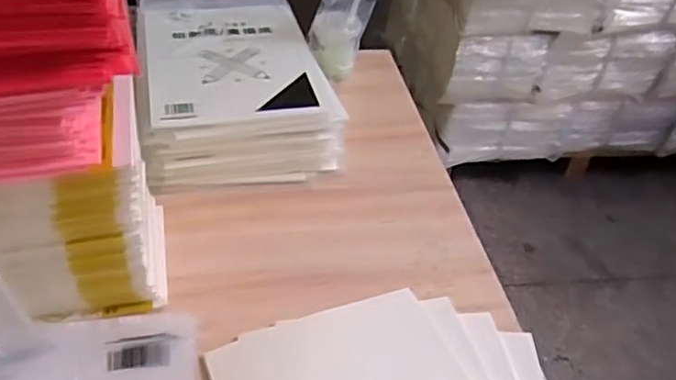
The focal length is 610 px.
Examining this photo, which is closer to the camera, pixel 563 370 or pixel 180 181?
pixel 180 181

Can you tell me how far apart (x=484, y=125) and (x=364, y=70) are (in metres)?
0.905

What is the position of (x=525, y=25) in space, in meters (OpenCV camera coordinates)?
(0.566, -0.501, 1.901)

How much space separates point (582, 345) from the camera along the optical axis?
1784 mm

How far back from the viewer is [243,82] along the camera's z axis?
1.052 m

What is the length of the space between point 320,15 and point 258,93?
0.851ft

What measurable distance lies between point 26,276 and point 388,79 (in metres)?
0.834

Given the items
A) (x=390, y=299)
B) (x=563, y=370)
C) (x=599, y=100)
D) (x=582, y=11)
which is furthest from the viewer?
(x=599, y=100)

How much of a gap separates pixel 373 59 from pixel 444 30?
2.480 feet

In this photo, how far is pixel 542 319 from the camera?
1838 mm

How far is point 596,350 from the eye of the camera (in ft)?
5.800

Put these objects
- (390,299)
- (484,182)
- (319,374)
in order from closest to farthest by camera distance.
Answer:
1. (319,374)
2. (390,299)
3. (484,182)

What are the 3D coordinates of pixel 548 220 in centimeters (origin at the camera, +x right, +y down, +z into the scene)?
(74.9, 10.9, 224.3)

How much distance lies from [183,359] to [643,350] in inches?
56.06

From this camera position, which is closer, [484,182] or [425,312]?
[425,312]

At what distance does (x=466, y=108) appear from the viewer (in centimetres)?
204.7

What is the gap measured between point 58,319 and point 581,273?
67.32 inches

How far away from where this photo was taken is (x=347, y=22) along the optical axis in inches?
47.12

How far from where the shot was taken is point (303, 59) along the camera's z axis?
1134 millimetres

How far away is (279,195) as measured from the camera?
1.033 meters

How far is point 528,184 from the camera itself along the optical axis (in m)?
2.299

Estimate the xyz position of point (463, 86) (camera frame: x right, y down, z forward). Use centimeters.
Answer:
(40.3, -33.3, 200.5)

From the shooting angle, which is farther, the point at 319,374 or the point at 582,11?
the point at 582,11
